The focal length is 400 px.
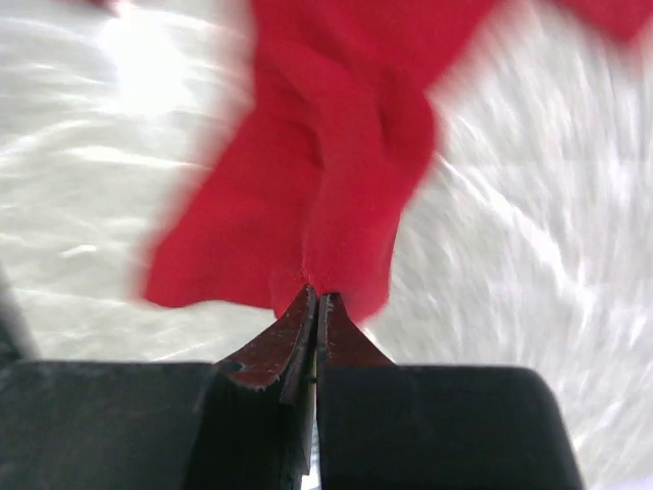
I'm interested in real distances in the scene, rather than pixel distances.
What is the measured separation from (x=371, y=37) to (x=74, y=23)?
0.693 ft

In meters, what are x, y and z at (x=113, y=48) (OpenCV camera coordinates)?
(-0.160, -0.141, 0.287)

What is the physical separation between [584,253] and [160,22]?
40.4 cm

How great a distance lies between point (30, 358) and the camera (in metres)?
0.345

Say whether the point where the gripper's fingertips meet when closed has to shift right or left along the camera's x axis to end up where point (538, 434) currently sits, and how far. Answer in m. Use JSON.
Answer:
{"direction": "right", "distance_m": 0.021}

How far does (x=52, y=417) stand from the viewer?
0.103 feet

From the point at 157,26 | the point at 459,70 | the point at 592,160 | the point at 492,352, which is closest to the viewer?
the point at 157,26

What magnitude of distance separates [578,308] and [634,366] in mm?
103

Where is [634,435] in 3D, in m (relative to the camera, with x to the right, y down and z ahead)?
(0.331, 0.213, 0.440)

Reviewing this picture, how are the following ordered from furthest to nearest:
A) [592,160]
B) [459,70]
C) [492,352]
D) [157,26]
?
[492,352] > [592,160] > [459,70] > [157,26]

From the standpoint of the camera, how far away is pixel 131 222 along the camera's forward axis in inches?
12.67

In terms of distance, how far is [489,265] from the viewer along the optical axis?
1.196ft

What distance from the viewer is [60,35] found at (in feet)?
0.925

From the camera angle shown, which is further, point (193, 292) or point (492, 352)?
point (492, 352)

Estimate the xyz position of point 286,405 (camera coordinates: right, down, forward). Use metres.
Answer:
(-0.006, 0.021, 0.051)

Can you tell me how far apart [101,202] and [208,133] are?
102mm

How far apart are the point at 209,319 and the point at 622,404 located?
1.440 ft

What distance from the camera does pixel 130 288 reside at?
13.25 inches

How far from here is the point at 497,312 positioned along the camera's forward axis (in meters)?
0.379

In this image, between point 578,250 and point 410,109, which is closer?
point 410,109

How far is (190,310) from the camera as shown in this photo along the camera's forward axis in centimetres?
34.8

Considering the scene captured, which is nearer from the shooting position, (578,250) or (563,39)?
(563,39)

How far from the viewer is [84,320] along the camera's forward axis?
1.117 ft

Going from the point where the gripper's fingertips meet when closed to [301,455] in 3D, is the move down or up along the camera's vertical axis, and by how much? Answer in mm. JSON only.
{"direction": "down", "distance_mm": 19}

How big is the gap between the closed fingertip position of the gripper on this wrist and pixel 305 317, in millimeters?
42

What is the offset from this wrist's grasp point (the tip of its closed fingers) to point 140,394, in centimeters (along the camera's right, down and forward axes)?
(-1.0, -0.6, -11.7)

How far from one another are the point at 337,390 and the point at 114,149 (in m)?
0.332
